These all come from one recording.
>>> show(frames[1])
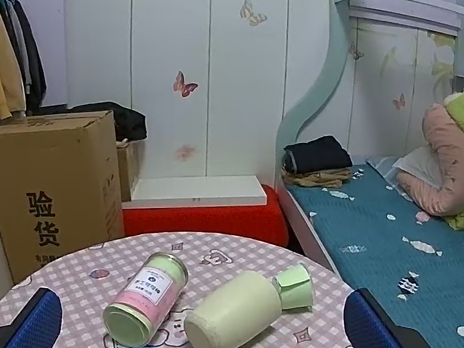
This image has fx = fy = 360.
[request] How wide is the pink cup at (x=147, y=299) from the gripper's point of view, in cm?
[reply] 6.6 centimetres
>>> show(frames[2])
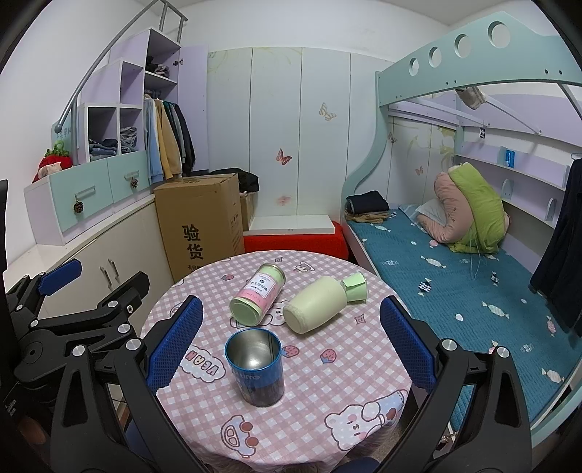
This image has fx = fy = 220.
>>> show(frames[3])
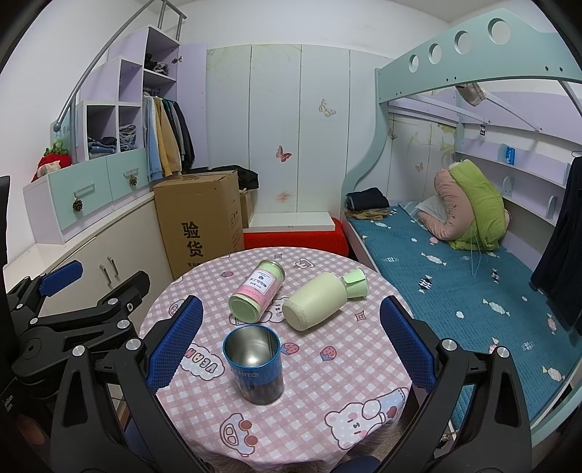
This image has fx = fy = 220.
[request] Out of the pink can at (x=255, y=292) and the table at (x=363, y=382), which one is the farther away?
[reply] The pink can
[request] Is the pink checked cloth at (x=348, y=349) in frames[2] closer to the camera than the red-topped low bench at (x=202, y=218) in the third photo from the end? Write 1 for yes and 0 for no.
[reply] 1
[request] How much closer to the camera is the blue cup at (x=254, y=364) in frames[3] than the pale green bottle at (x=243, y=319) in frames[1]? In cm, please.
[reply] 17.2 centimetres
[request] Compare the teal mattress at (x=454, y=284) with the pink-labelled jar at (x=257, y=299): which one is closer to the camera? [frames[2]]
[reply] The pink-labelled jar
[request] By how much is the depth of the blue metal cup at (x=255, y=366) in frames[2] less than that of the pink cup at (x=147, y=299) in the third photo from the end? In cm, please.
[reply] 19.7 centimetres
